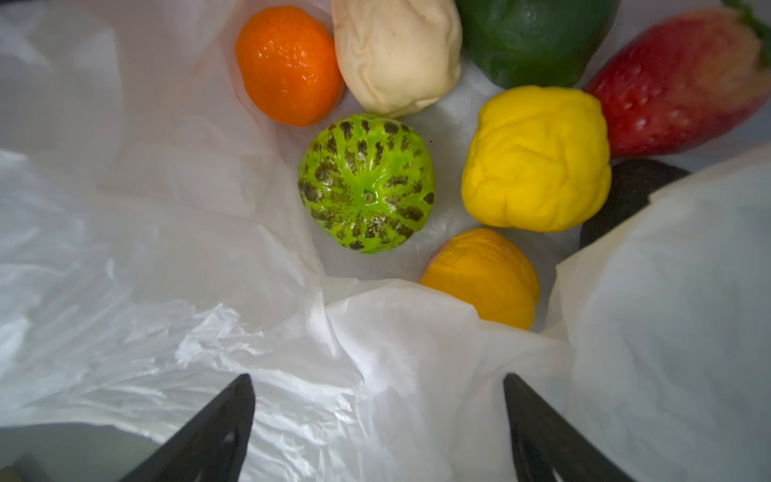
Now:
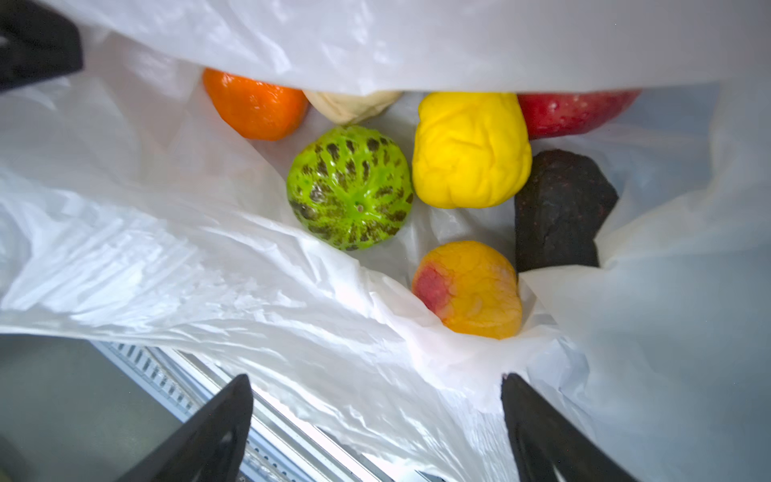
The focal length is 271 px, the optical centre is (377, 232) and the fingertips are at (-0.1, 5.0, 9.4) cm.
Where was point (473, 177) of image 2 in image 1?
[538, 193]
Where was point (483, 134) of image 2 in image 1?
[558, 146]
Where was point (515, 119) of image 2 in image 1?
[598, 134]
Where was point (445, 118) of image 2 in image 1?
[514, 122]
